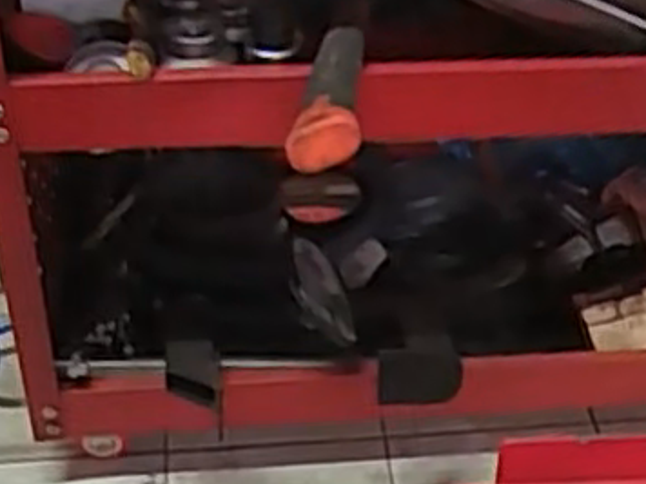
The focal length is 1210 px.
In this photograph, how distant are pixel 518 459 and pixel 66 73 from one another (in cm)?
40.0

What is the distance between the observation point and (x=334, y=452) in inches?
44.07

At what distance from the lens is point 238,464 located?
111.0 centimetres

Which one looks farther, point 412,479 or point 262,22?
point 412,479

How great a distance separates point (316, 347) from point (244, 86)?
30.3 centimetres

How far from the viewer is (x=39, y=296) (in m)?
0.978

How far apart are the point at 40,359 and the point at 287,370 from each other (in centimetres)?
20.3

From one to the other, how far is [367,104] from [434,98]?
4.8 centimetres

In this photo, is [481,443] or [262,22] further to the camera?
[481,443]

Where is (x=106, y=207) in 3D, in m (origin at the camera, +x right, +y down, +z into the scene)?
(-0.197, -0.031, 1.117)

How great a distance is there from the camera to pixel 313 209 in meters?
1.305

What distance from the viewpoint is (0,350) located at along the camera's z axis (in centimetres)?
116.8

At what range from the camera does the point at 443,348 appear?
994 millimetres

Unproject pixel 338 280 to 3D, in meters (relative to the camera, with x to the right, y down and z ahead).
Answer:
(0.014, 0.035, 1.111)

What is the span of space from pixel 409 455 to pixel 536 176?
0.300 meters

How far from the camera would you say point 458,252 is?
1.198 metres

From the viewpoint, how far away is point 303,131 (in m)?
0.699

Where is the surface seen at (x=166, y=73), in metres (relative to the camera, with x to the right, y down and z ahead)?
(-0.106, -0.115, 0.831)

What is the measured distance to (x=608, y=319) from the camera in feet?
3.404

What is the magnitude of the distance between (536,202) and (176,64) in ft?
1.552
